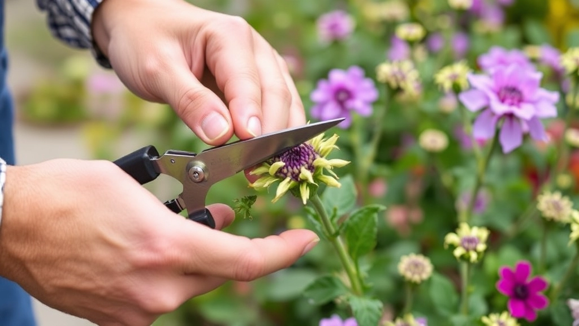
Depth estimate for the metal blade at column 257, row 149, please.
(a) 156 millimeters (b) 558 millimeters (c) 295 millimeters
(b) 558 millimeters
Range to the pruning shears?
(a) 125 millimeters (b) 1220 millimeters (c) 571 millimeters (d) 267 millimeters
(c) 571 millimeters
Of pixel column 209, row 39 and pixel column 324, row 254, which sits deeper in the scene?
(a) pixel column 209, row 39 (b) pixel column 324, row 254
(b) pixel column 324, row 254
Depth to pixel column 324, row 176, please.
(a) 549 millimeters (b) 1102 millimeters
(a) 549 millimeters
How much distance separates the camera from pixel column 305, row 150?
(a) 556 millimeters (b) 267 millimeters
(a) 556 millimeters
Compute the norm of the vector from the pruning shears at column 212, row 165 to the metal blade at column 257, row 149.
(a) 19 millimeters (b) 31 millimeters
(b) 31 millimeters
